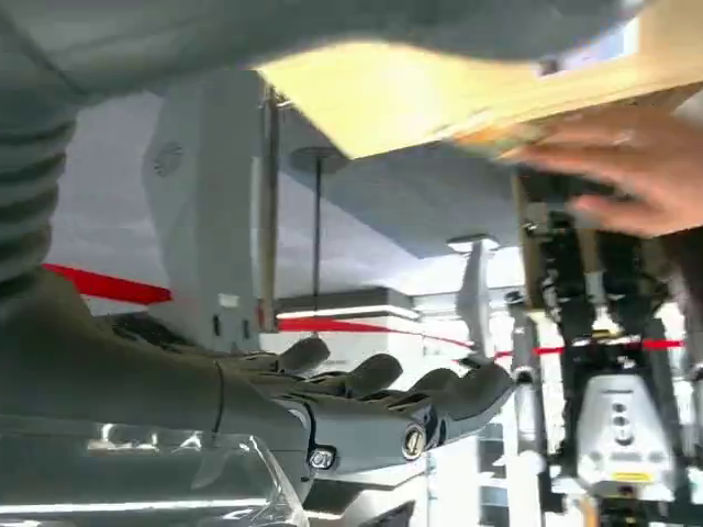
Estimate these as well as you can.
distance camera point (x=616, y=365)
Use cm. 162.9 cm
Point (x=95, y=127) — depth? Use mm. 1979 mm
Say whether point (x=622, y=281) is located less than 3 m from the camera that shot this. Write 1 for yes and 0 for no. 1
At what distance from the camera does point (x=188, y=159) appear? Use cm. 113.0 cm
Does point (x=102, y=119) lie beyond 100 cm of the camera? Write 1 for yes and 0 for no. 1
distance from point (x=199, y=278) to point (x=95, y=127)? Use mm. 1311 mm
